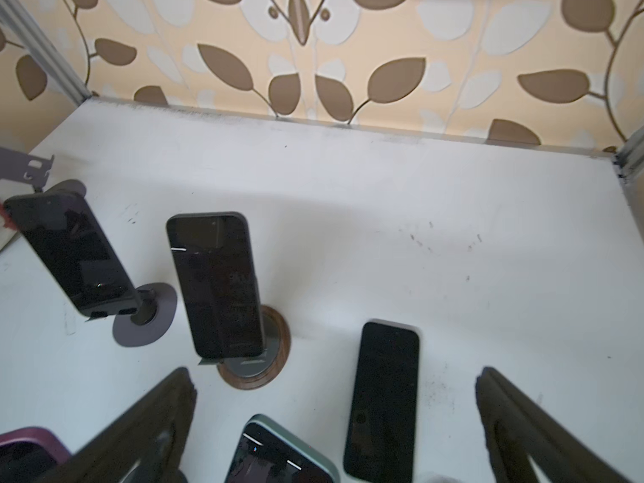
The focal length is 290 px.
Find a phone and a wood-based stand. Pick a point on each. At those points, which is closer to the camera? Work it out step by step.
Phone: pixel (380, 446), depth ~ 29.4 cm
Wood-based stand: pixel (247, 372), depth ~ 33.3 cm
Depths: 29.4 < 33.3
Closer to the camera: phone
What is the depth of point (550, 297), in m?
0.373
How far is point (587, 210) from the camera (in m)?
0.442
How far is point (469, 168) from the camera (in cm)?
50.1
